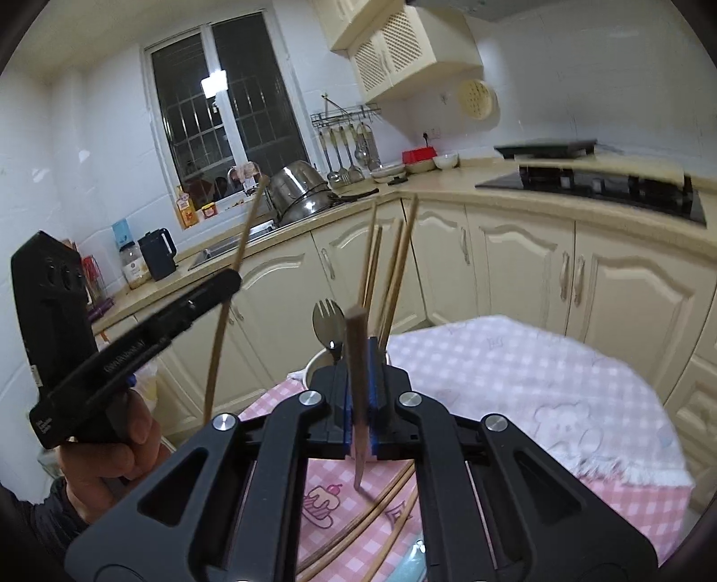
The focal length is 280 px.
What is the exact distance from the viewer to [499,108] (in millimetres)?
1054

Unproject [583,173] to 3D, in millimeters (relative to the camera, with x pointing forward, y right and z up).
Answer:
(544, 619, 285)

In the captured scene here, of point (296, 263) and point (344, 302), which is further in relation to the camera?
point (344, 302)

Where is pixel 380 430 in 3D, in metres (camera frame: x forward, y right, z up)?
(0.070, 0.005, -0.044)

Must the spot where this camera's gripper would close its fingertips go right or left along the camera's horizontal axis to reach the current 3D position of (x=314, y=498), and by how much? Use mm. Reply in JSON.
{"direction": "left", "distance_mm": 48}

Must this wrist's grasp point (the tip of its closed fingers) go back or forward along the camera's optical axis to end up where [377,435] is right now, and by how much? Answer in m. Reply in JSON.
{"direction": "back", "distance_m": 0.061}

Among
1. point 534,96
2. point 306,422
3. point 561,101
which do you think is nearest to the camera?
point 306,422

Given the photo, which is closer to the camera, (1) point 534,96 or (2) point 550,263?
(2) point 550,263

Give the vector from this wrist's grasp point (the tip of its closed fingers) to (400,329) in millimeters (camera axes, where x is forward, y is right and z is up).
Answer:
(1309, 210, -249)

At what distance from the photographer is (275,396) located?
1.211ft

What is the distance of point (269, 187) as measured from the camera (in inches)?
51.94

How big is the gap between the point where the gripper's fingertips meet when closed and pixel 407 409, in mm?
56

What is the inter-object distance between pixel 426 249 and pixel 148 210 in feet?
5.028

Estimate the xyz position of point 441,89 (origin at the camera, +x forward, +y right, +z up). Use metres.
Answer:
(1.309, 0.474, 1.097)

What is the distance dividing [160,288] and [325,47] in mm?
1714

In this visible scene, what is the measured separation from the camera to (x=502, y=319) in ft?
1.232

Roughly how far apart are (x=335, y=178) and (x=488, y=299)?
1.154 meters

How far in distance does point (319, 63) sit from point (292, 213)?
107.8 cm

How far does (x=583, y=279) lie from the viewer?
528 millimetres

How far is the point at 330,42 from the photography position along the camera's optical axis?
130.6 centimetres

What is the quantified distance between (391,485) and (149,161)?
1.779 meters

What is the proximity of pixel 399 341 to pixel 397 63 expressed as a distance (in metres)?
1.378

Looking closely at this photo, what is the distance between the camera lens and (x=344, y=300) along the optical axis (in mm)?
1246

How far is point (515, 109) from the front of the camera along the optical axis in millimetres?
979

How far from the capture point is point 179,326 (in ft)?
0.408

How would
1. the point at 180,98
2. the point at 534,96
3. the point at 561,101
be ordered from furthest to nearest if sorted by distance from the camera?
the point at 180,98
the point at 534,96
the point at 561,101
